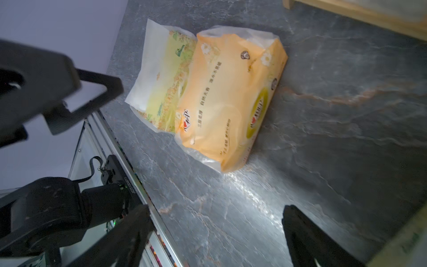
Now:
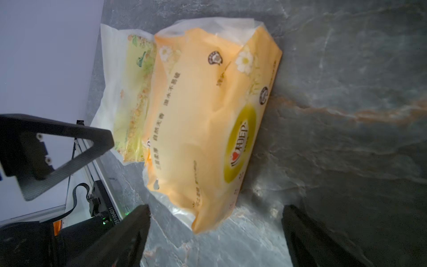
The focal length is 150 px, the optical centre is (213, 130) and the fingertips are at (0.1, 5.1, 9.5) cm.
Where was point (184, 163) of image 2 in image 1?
[221, 120]
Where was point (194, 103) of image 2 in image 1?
[231, 81]
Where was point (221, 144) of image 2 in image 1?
[248, 108]
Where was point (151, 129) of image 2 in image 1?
[197, 98]
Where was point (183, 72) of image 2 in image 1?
[223, 62]
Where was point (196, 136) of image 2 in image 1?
[234, 102]
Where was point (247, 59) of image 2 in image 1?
[268, 58]
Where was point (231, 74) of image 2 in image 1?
[257, 66]
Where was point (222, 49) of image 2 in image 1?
[249, 50]
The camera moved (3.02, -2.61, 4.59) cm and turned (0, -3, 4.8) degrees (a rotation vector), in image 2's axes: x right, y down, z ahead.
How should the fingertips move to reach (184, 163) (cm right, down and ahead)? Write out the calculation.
In image 1: (221, 120)
Lens distortion: small
With the camera's turn undone = (221, 120) rotated by (0, 3, -4.8) degrees = (228, 119)
Shift in x = 228 − 184 = 44 px
Pixels from centre = 228 − 213 = 15 px
Depth = (focal length × move right − pixels from centre × move ahead) ÷ shift = (150 × 3.02 − 15 × 4.59) ÷ 44 = (453 − 68.85) ÷ 44 = 384.15 ÷ 44 = 8.7 cm
Right of the camera = (x − centre x) × depth ÷ focal length = (184 − 213) × 8.7 ÷ 150 = -1.7 cm
Down from the camera = (y − centre y) × depth ÷ focal length = (163 − 130) × 8.7 ÷ 150 = 1.9 cm
Offset = (right, down, depth) − fingertips = (-1.7, 1.9, 8.7) − (0.1, 5.1, 9.5) = (-1.8, -3.2, -0.8) cm
Would closing now pinch that exact spot? no
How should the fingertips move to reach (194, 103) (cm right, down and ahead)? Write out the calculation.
In image 1: (231, 81)
Lens distortion: small
With the camera's turn undone = (231, 81) rotated by (0, 3, -4.8) degrees = (235, 79)
Shift in x = 235 − 194 = 41 px
Pixels from centre = 235 − 213 = 22 px
Depth = (focal length × move right − pixels from centre × move ahead) ÷ shift = (150 × 3.02 − 22 × 4.59) ÷ 41 = (453 − 100.98) ÷ 41 = 352.02 ÷ 41 = 8.6 cm
Right of the camera = (x − centre x) × depth ÷ focal length = (194 − 213) × 8.6 ÷ 150 = -1.1 cm
Down from the camera = (y − centre y) × depth ÷ focal length = (103 − 130) × 8.6 ÷ 150 = -1.5 cm
Offset = (right, down, depth) − fingertips = (-1.1, -1.5, 8.6) − (0.1, 5.1, 9.5) = (-1.2, -6.6, -0.9) cm
Would closing now pinch that exact spot? no
